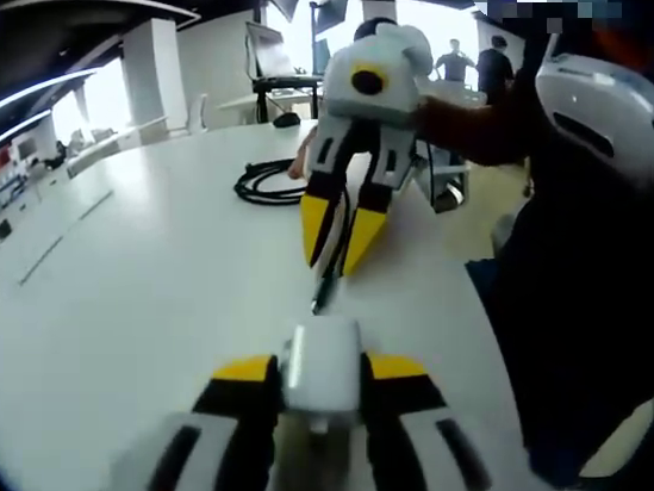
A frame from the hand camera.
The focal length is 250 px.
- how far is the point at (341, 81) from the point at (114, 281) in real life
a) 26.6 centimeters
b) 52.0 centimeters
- a
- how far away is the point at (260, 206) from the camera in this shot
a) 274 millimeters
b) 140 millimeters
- a
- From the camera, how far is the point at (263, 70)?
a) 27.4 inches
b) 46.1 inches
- a
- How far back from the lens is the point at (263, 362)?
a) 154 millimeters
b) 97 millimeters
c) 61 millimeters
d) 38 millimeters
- b
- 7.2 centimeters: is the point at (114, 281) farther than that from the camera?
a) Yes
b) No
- a
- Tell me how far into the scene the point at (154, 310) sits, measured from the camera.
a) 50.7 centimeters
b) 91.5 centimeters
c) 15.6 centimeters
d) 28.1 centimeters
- c
